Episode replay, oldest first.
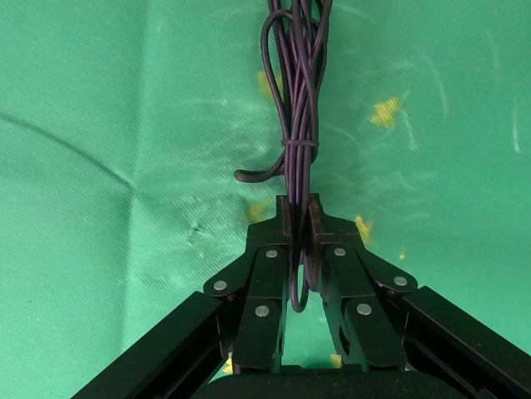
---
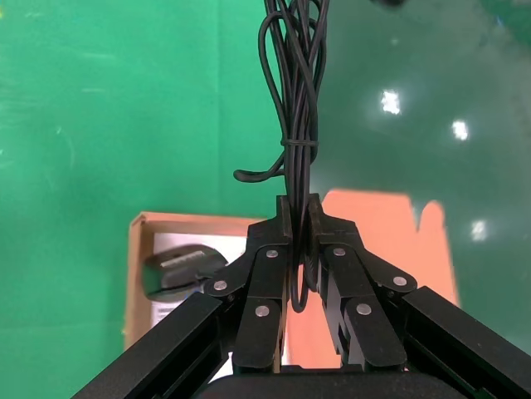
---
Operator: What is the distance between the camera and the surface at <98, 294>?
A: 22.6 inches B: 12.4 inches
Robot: B: 12.4 inches
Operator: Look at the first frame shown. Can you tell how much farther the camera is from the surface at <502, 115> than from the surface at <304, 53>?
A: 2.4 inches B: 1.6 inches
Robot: B: 1.6 inches
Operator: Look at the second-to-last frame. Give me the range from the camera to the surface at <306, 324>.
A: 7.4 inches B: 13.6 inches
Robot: A: 7.4 inches
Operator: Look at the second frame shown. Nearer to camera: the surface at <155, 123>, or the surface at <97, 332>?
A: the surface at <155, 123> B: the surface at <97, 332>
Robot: B: the surface at <97, 332>
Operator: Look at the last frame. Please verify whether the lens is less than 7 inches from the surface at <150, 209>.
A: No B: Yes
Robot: A: No
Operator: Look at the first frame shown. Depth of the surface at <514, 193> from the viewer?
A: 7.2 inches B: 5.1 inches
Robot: A: 7.2 inches
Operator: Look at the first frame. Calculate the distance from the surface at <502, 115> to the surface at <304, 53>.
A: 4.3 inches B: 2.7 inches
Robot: A: 4.3 inches
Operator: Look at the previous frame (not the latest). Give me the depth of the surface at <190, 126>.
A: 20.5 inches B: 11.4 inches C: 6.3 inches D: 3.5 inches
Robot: C: 6.3 inches
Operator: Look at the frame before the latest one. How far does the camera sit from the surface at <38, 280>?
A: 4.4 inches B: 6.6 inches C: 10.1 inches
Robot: B: 6.6 inches
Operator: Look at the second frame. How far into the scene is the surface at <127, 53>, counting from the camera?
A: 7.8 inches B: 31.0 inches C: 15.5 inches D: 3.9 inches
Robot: C: 15.5 inches
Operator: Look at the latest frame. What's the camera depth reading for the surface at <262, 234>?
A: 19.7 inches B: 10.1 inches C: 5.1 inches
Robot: C: 5.1 inches
